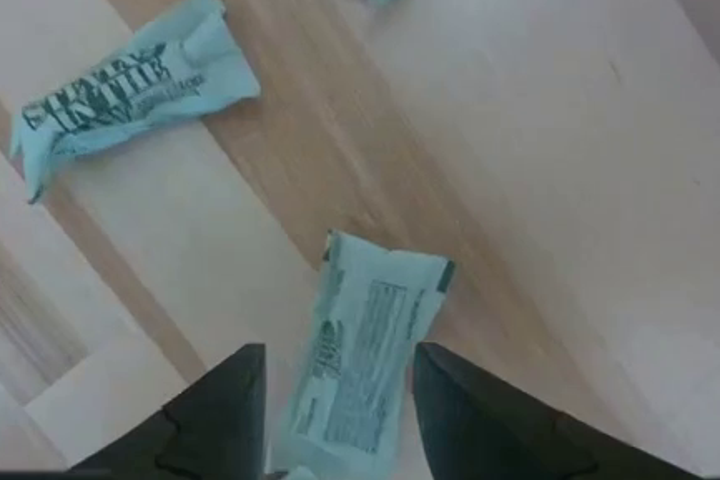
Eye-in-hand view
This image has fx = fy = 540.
How much should the end effector move right or left, up or down, and forward or back to get to the flat sachet located at 363,367, in millimeters?
It's 6 millimeters to the right, 8 millimeters down and 12 millimeters forward.
